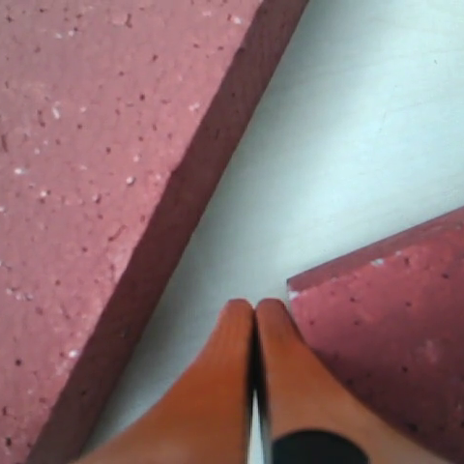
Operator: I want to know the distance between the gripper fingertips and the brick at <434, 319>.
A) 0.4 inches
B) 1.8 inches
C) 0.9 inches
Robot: B
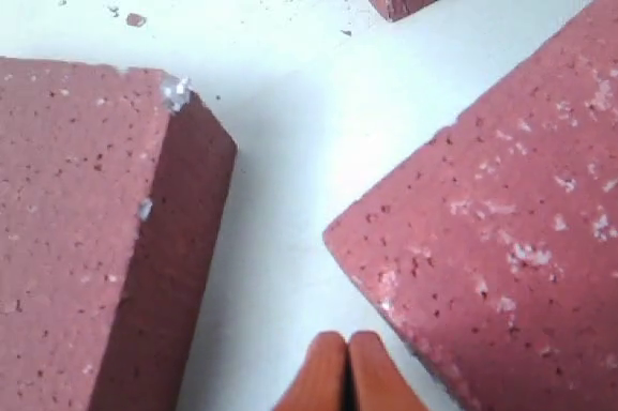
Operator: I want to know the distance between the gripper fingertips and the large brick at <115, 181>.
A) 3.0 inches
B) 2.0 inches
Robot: A
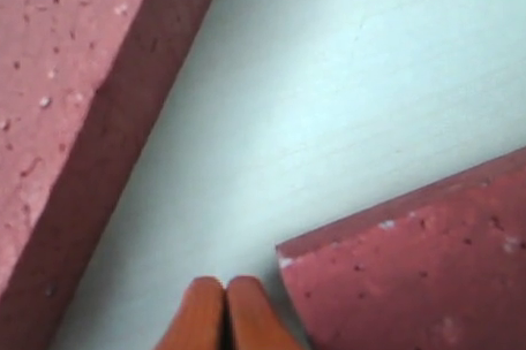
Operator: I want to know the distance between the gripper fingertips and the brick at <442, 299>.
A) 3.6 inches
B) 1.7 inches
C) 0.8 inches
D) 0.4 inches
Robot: B
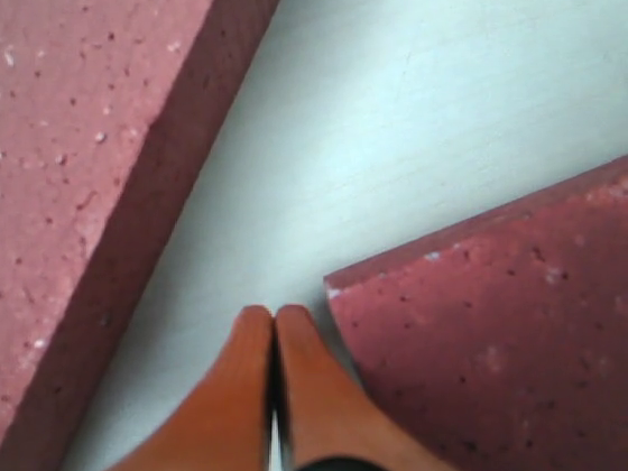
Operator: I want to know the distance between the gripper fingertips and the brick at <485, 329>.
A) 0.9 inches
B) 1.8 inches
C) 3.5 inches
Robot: B
